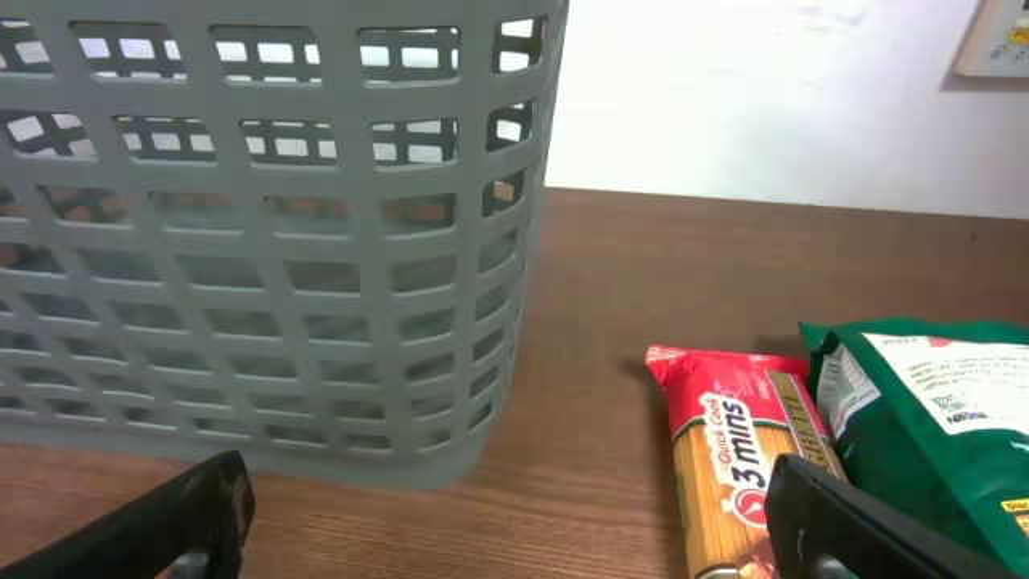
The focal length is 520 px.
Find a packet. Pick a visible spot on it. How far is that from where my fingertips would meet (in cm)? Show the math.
Where the fingertips would meet: pixel (508, 480), depth ≈ 9.5 cm
Packet: pixel (742, 407), depth ≈ 27.0 cm
Ahead = object depth - fingertip depth = 27.0 - 9.5 = 17.5 cm
Right of the fingertips ≈ 12.1 cm
Down from the fingertips ≈ 2.7 cm
Total distance = √(ahead² + right² + down²) = √(17.5² + 12.1² + 2.7²) = 21.4 cm
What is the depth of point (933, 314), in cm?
40.3
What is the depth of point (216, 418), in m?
0.23
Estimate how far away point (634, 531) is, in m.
0.25
